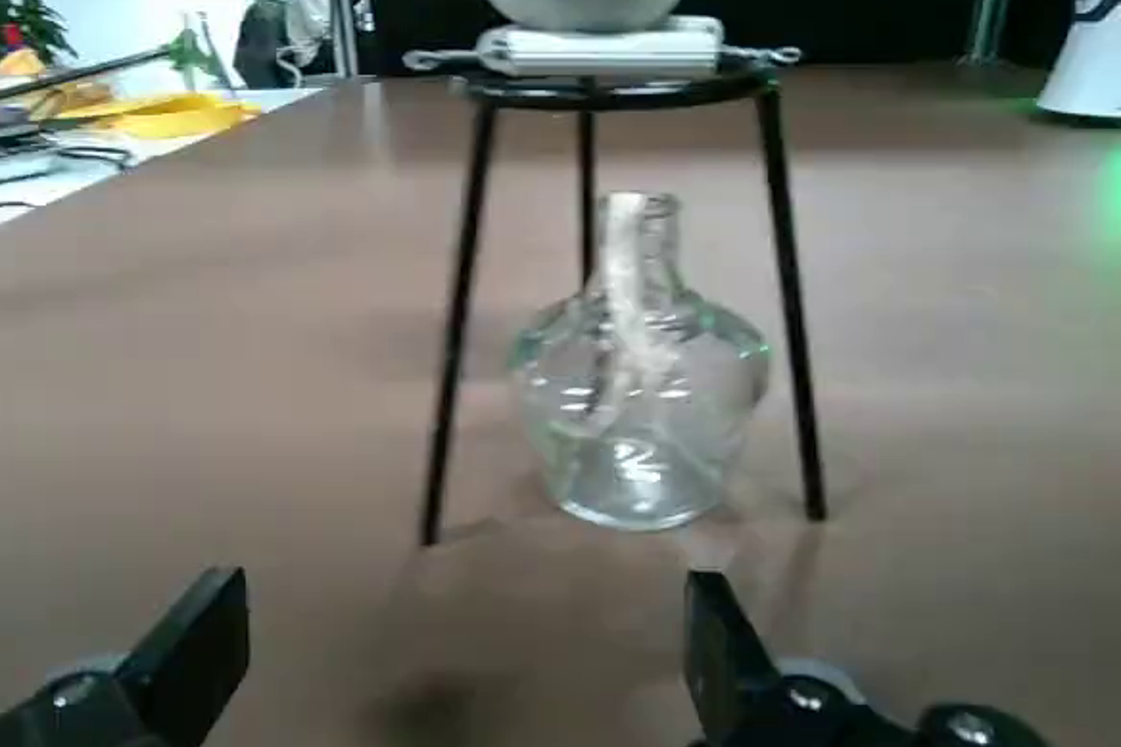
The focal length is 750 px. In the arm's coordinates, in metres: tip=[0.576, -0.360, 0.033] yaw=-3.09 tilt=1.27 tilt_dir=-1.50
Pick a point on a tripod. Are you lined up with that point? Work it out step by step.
Tripod: pixel (782, 233)
Where the gripper would land if it went straight down: (483, 692)
Gap right in the image ≈ 0.083 m
Gap up in the image ≈ 0.073 m
Image right, in the arm's axes = (cos(yaw), sin(yaw)) = (cos(-3.09), sin(-3.09)) = (-0.999, -0.052)
Image up, in the arm's axes = (-sin(yaw), cos(yaw)) = (0.052, -0.999)
Move = gap right × image right + gap up × image up = 0.083 × (-0.999, -0.052) + 0.073 × (0.052, -0.999) = (-0.079, -0.077) m
Target = tip + move = (0.576, -0.360) + (-0.079, -0.077) = (0.497, -0.437) m
Length of the move = √((-0.079)² + (-0.077)²) = 0.110 m
Lined up (within 0.02 m)? 0.110 ≥ 0.02, so no
